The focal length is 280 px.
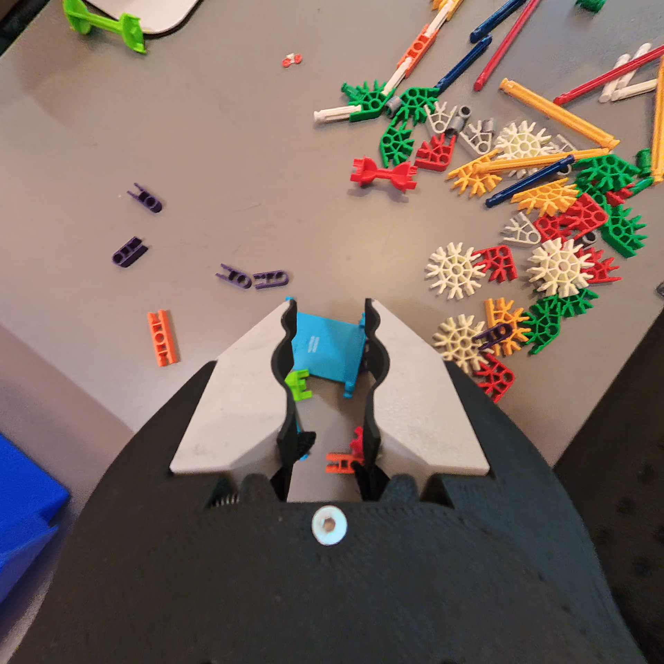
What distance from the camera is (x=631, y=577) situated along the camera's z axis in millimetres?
153

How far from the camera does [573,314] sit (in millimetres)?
180

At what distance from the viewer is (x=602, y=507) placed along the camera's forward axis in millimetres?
158

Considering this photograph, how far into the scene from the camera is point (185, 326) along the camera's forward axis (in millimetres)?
194

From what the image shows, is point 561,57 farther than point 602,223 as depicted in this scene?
Yes

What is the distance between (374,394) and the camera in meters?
0.08

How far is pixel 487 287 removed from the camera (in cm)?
18.9

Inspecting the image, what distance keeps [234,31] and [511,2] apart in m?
0.20

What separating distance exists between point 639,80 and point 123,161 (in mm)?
374

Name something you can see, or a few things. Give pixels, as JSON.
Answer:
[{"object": "small coiled spring", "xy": [224, 500]}]

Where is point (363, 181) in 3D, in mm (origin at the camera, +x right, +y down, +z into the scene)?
(21, -101, 186)

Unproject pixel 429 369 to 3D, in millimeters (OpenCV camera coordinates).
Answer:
(31, 12, 89)

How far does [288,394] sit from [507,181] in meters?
0.21

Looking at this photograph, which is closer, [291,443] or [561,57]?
[291,443]

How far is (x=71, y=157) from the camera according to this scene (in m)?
0.21

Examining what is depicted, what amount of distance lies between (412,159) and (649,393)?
0.21 metres

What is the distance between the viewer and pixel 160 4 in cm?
21.0

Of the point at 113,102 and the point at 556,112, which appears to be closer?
the point at 556,112
